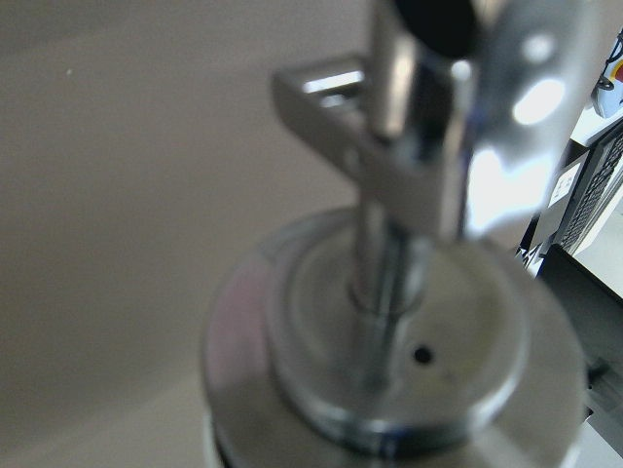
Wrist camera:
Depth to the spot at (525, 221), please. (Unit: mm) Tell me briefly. Along the camera's viewing axis, the spot at (525, 221) is 655 mm out.
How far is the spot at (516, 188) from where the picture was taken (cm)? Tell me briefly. The spot at (516, 188) lies at roughly 8.9 cm from the camera.
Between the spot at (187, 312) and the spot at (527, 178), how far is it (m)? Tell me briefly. The spot at (527, 178) and the spot at (187, 312) sit about 0.313 m from each other.
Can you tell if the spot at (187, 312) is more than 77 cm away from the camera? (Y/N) N
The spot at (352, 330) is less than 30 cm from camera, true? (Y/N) Y
